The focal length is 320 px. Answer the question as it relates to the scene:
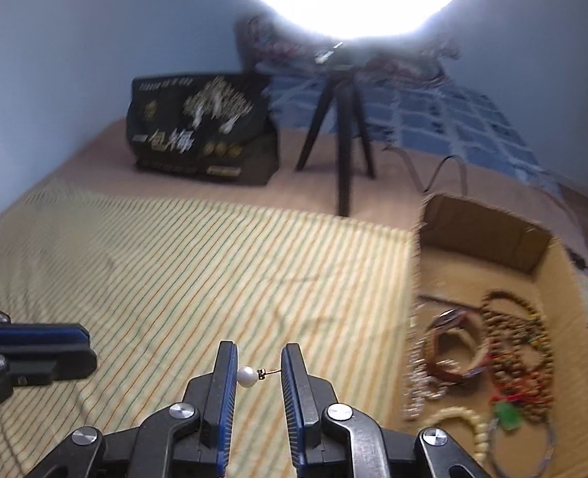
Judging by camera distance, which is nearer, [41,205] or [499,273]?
[499,273]

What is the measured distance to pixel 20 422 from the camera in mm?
155

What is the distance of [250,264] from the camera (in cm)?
30.3

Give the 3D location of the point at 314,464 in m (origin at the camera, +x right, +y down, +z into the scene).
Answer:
(0.007, 0.054, 0.062)

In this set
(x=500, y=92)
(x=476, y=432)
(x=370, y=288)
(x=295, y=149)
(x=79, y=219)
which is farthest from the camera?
(x=500, y=92)

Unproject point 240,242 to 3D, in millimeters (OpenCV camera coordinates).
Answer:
(-55, 3, 325)

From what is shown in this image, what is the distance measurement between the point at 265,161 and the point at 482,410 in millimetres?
361

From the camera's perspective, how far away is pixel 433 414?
182 millimetres

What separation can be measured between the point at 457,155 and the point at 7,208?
0.860 m

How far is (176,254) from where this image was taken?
31.3 cm

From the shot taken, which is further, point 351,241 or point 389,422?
point 351,241

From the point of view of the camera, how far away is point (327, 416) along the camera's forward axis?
0.244ft

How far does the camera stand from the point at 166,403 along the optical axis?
0.191 m

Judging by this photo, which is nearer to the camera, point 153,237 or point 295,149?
point 153,237

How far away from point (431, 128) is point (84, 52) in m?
0.798

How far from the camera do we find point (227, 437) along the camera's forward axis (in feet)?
0.229

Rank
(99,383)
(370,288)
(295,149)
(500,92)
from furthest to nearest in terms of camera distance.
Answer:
(500,92) > (295,149) > (370,288) > (99,383)

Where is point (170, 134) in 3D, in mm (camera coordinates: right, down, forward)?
(-171, -152, 409)

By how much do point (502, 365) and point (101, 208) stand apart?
1.611ft

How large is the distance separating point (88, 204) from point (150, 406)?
0.325m

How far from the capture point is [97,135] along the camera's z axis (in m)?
0.589

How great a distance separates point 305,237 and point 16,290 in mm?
344

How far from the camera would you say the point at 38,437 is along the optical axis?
15.0cm
